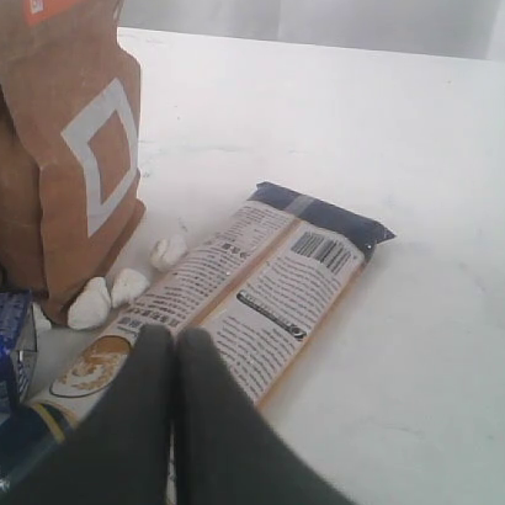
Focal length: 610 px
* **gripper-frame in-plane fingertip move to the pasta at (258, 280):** Right by 5.0 cm, then down by 8.8 cm.
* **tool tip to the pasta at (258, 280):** 23.5 cm.
